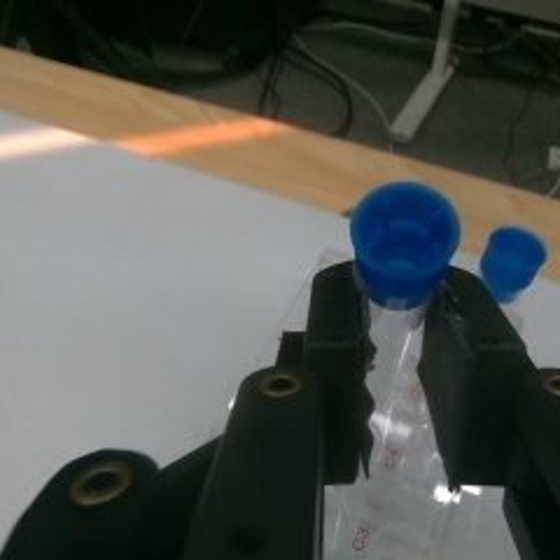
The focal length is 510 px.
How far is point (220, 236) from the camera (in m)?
0.297
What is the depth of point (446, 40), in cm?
149.6
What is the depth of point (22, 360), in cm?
24.0
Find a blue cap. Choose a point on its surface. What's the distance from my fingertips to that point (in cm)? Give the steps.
Where the fingertips would meet: at (382, 308), depth ≈ 11.2 cm
Blue cap: at (402, 222), depth ≈ 6.9 cm
Ahead = object depth − fingertip depth = 6.9 − 11.2 = -4.3 cm
Right of the fingertips ≈ -0.1 cm
Down from the fingertips ≈ -1.4 cm
Straight-line distance = √(ahead² + right² + down²) = √((-4.3)² + (-0.1)² + (-1.4)²) = 4.5 cm
